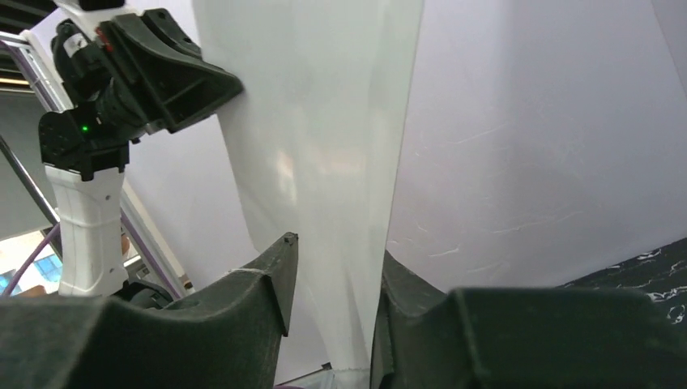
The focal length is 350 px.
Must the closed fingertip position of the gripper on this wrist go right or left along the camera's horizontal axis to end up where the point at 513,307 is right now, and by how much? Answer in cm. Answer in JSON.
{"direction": "right", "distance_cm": 2.4}

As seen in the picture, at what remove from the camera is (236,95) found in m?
0.29

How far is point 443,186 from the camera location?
2.200 ft

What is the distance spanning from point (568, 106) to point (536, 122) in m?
0.06

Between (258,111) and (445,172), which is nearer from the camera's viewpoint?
(258,111)

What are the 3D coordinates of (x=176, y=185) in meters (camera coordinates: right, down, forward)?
(-0.361, -0.028, 0.752)

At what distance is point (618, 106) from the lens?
1.970 ft

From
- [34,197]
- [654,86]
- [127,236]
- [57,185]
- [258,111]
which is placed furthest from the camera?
[34,197]

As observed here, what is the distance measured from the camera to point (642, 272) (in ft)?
1.93

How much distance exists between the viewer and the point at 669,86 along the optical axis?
584 millimetres

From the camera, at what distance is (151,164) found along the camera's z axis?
0.75 metres

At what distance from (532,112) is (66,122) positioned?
68.2cm

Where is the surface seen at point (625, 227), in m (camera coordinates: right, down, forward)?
(0.519, 0.054, 0.639)

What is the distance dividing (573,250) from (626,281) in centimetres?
9.5

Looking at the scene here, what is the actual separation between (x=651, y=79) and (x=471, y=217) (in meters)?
0.37

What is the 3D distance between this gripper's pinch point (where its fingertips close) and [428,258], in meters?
0.59

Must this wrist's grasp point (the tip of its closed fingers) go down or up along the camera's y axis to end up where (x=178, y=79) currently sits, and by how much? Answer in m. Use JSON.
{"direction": "up", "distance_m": 0.119}

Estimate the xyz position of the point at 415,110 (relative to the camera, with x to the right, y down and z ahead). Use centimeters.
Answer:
(13.1, -16.2, 64.8)

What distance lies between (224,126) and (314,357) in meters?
0.65

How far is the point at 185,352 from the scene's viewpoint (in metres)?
0.05

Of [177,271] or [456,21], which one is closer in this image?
[456,21]

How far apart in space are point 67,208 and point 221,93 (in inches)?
10.82

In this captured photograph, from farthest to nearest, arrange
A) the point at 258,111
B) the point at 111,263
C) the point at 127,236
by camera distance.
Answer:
1. the point at 127,236
2. the point at 111,263
3. the point at 258,111

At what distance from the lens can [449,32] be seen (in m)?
0.61

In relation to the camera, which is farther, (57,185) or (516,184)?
(516,184)

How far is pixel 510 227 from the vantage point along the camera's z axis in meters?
0.67

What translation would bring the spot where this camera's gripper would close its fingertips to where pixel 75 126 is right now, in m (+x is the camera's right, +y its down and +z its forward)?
(-0.275, -0.093, 0.216)
